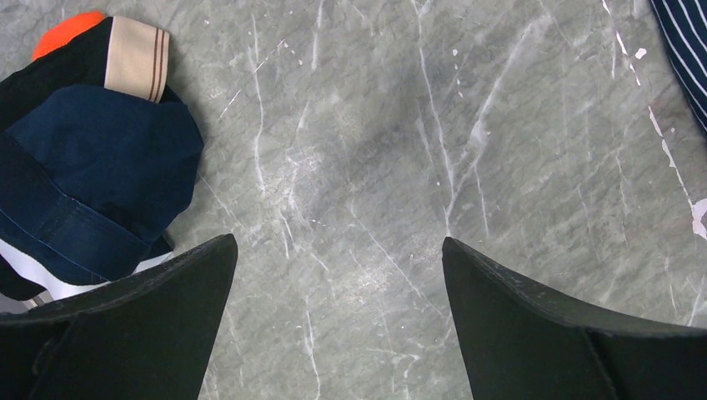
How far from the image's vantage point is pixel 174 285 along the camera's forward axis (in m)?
0.10

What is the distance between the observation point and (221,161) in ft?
0.93

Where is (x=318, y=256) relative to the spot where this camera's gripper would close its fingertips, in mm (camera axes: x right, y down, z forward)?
(-22, 27, 147)

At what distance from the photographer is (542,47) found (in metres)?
0.25

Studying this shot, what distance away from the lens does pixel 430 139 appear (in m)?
0.27

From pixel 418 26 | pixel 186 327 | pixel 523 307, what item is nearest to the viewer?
pixel 523 307

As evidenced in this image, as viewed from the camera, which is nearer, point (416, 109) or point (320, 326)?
point (416, 109)

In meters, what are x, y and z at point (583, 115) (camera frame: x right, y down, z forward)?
(0.168, -0.063, 0.260)

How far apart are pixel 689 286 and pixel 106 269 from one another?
0.42 m

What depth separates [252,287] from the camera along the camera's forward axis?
0.31 meters

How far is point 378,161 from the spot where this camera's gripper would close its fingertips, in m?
0.14

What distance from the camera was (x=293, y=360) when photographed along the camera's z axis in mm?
320

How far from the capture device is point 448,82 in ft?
0.85

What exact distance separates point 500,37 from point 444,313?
21.7 centimetres

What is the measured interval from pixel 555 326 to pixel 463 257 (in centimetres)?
5.5

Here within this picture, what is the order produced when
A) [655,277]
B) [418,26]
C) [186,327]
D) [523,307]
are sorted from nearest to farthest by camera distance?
1. [523,307]
2. [186,327]
3. [418,26]
4. [655,277]

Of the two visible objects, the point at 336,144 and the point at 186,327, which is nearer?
the point at 186,327

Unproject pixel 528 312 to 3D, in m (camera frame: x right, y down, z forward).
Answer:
(0.037, 0.023, 0.076)

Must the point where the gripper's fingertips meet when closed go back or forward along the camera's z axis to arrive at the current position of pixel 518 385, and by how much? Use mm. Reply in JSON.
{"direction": "back", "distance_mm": 68}

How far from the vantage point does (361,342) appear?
31.1 cm

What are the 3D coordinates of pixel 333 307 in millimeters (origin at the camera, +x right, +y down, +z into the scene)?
(-17, 89, 305)

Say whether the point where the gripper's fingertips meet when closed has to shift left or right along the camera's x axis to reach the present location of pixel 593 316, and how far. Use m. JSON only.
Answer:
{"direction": "right", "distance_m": 0.054}

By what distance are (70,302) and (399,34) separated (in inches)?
9.69

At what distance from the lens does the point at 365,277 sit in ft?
0.98

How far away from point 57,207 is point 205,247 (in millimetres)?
145

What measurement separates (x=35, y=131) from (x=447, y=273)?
0.27 metres

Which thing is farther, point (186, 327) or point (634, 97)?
point (634, 97)
